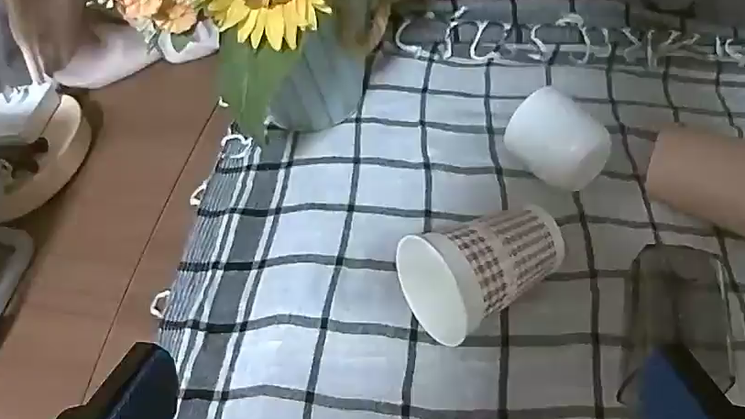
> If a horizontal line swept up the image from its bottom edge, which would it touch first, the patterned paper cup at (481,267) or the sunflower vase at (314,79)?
the patterned paper cup
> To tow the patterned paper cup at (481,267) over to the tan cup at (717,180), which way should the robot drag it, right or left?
right
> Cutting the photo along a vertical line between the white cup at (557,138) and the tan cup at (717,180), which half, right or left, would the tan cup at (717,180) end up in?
right
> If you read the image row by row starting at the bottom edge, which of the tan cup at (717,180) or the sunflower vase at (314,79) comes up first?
the tan cup
